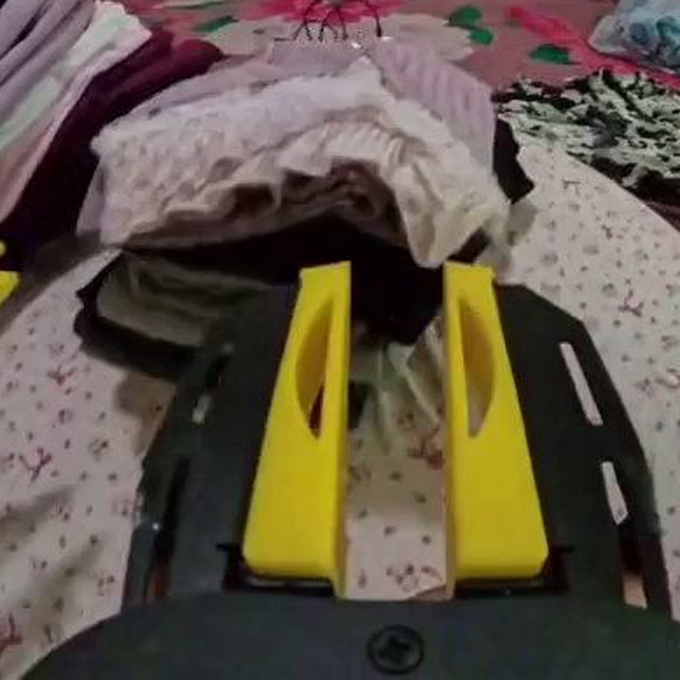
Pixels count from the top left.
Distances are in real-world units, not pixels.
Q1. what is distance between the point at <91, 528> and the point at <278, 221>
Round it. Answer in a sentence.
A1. The direct distance between the point at <91, 528> and the point at <278, 221> works out to 26 centimeters.

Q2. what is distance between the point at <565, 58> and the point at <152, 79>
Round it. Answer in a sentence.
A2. The direct distance between the point at <565, 58> and the point at <152, 79> works out to 105 centimeters.

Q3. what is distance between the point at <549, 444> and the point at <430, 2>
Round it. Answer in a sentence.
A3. The direct distance between the point at <549, 444> and the point at <430, 2> works out to 174 centimeters.

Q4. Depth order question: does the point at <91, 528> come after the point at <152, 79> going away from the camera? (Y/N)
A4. N.

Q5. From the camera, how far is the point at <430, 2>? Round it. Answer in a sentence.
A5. From where the picture was taken, the point at <430, 2> is about 137 centimeters away.

